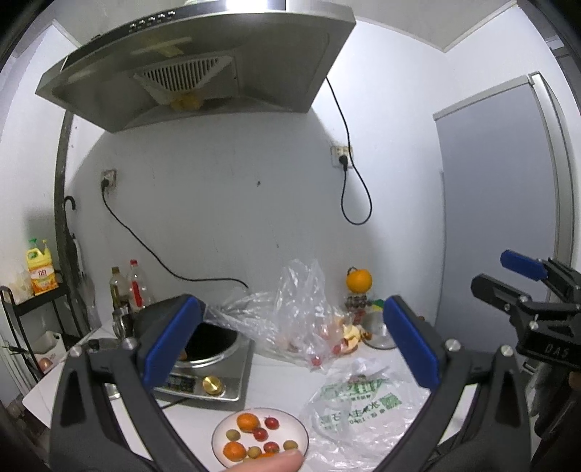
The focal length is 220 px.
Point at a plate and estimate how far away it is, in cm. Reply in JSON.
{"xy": [289, 425], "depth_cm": 32.0}
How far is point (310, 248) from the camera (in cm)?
84.5
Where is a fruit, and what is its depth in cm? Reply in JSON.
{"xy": [247, 422], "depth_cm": 30.3}
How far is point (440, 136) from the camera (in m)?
0.650
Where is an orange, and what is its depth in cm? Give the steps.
Position in the image: (358, 281)
Endpoints: (356, 293), (361, 269)
Span in pixels = sqrt((361 - 356)^2 + (293 - 269)^2) = 25 px
Physical span: about 8.6 cm
Depth = focal length * physical span / span in pixels = 220 * 8.6 / 25 = 75.7 cm
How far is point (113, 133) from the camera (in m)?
0.696
